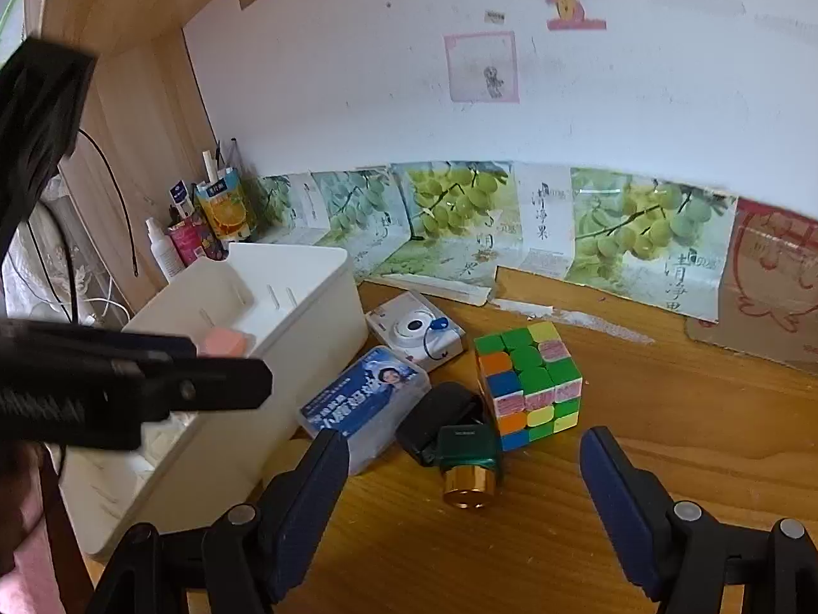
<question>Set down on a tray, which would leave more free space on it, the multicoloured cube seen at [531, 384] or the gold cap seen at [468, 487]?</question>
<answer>The gold cap.</answer>
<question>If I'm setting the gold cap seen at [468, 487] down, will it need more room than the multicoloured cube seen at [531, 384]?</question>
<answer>No.</answer>
